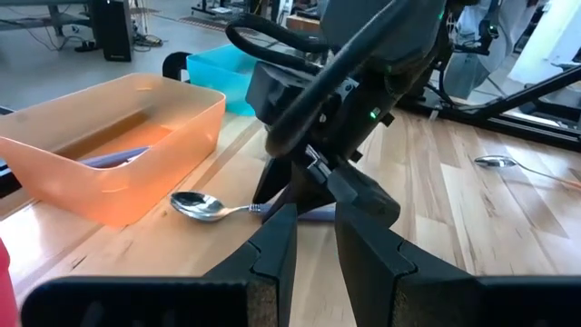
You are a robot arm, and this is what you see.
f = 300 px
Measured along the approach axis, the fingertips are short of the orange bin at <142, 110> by 11.2 inches.
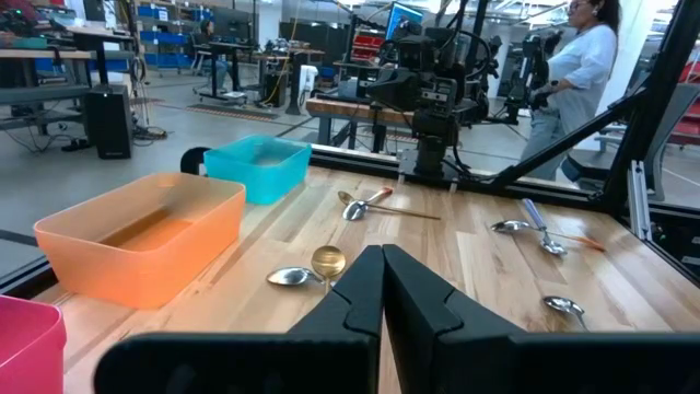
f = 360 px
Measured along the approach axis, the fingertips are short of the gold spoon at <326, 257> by 11.1 inches.
